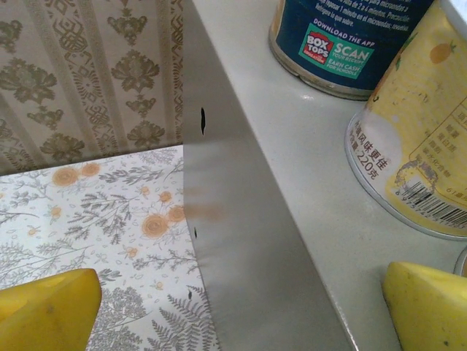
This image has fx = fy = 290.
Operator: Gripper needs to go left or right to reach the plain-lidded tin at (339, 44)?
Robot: Relative to the end effector, the plain-lidded tin at (339, 44) falls on the right.
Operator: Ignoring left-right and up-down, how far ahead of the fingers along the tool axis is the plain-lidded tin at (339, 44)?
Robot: In the gripper's forward direction, the gap from the tips to the plain-lidded tin at (339, 44) measures 69 mm.
